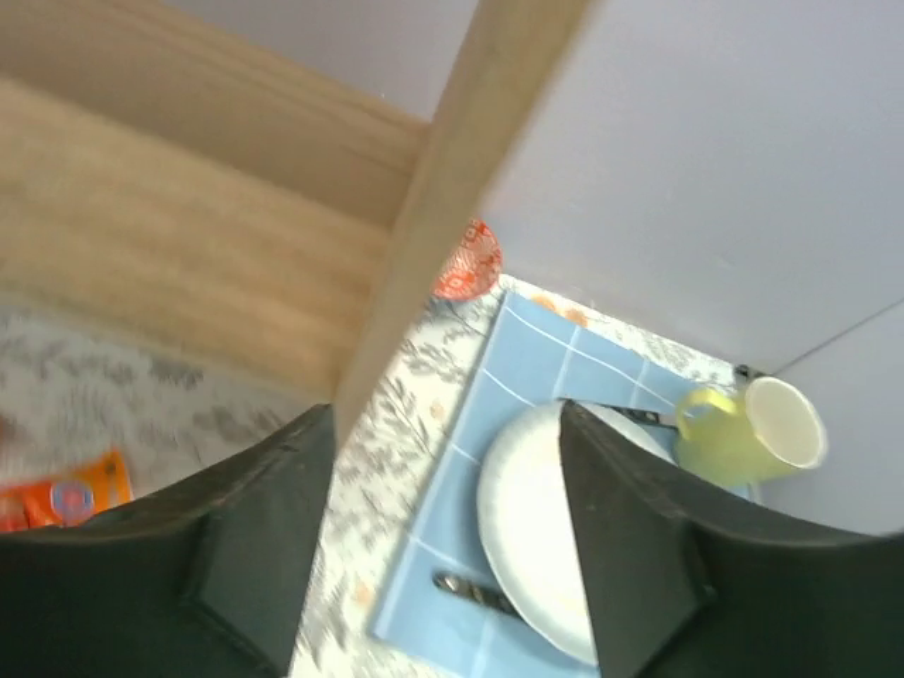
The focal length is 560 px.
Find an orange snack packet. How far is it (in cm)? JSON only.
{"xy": [64, 500], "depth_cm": 34.0}
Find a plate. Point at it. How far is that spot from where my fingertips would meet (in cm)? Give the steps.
Where the fingertips would meet: at (447, 416), depth: about 14.9 cm
Plate: at (523, 502), depth: about 45.4 cm
Ahead = object depth - fingertip depth = 45.4 - 14.9 = 30.5 cm
Right of the fingertips: about 5.9 cm
Down from the fingertips: about 10.9 cm
Distance = sqrt(ahead^2 + right^2 + down^2) = sqrt(30.5^2 + 5.9^2 + 10.9^2) = 32.9 cm
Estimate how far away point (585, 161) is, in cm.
49.2
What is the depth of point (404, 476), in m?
0.452
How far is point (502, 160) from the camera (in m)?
0.122
